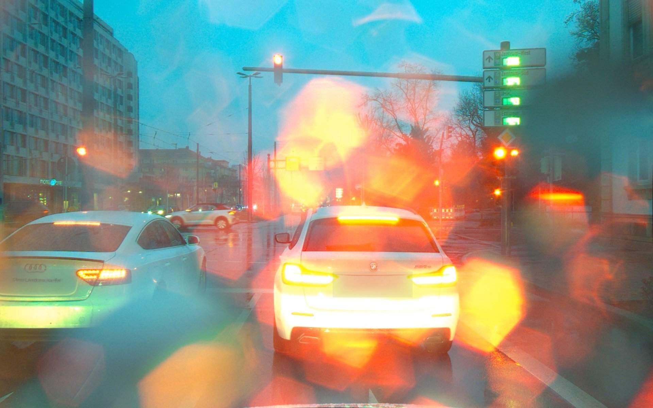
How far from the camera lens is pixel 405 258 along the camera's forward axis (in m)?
4.89

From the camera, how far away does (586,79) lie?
1563cm

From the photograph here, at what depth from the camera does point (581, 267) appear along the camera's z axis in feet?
42.1

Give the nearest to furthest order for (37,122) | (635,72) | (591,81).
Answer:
1. (591,81)
2. (635,72)
3. (37,122)

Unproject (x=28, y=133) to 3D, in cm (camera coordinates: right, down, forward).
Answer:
(-3966, -839, 7181)

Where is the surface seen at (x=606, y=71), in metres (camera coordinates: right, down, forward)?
(9.18, -4.11, 18.34)

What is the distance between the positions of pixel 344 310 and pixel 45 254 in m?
2.80

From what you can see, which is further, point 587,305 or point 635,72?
point 635,72

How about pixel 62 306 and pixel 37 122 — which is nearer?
pixel 62 306

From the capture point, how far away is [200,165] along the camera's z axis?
4808 centimetres

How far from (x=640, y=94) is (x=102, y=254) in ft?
54.1

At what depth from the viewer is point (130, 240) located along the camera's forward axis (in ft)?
18.7

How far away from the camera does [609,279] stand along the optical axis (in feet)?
34.0

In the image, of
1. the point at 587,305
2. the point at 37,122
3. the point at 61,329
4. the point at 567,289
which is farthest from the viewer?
the point at 37,122

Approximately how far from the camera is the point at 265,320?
4920mm

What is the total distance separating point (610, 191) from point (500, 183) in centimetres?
5754

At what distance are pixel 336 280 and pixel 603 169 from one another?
13405 millimetres

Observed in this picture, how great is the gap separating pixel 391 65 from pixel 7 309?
12.9ft

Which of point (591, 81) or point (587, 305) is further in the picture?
point (591, 81)

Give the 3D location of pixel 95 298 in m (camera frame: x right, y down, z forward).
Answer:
(-2.16, 0.85, 5.01)

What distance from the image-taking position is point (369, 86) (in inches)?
188

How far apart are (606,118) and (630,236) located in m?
3.94

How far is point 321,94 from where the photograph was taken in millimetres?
68475
